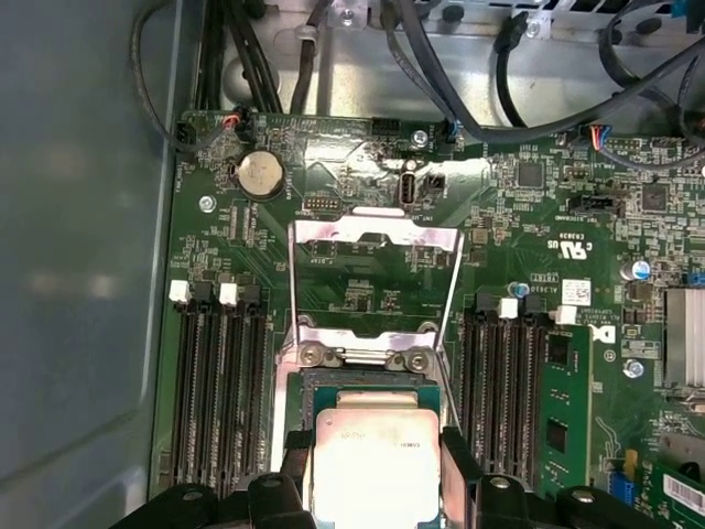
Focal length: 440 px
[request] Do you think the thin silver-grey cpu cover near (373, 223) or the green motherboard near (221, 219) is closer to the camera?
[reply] thin silver-grey cpu cover
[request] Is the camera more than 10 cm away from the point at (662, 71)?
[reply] yes
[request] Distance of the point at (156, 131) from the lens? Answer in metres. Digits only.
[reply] 0.184
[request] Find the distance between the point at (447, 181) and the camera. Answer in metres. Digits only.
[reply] 0.199
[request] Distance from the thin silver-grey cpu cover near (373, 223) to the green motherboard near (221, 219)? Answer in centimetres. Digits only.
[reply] 8.2
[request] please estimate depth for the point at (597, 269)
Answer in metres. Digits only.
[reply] 0.197
